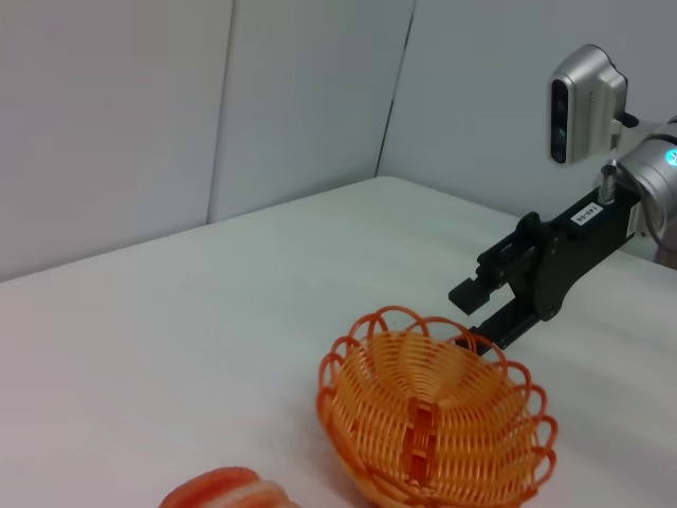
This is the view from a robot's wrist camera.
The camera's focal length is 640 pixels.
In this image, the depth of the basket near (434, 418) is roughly 38cm.
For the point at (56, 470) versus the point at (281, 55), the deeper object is the point at (281, 55).
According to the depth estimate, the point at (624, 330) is 59cm from the camera.
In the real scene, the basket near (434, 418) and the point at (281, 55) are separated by 40cm, point to point.
